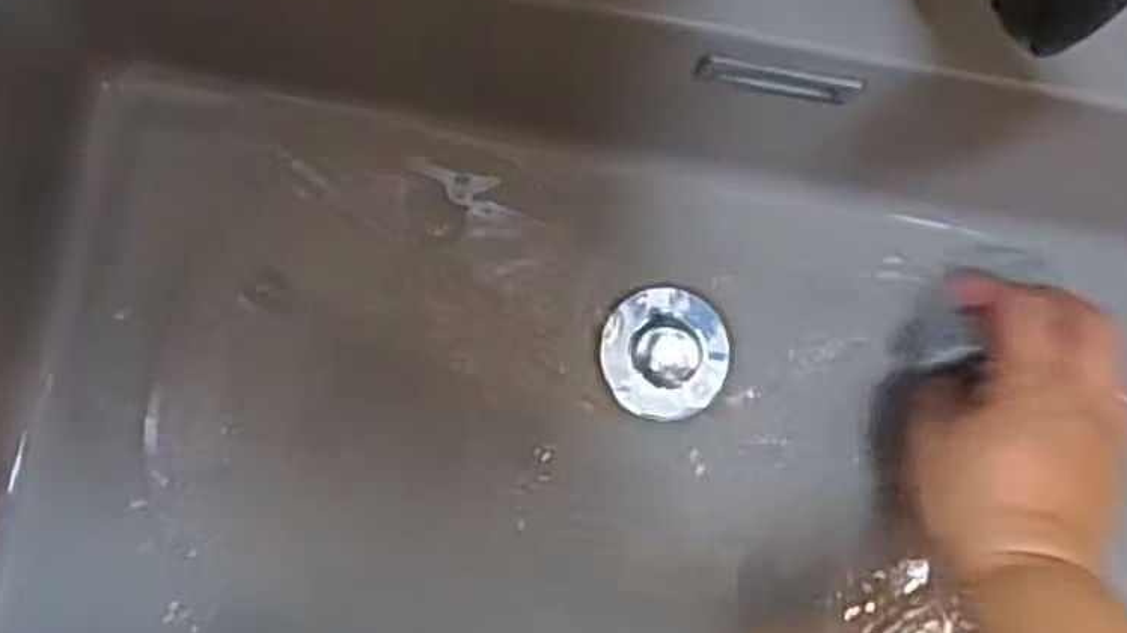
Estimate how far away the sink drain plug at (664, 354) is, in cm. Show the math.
Edge pixels: (664, 285), (664, 423)
Actual size ~ 6.3 cm
Apparent size = 423 - 285 = 138 px
Focal length ~ 1010 px
Depth = focal length * actual size / apparent size = 1010 * 6.3 / 138 = 46.1 cm
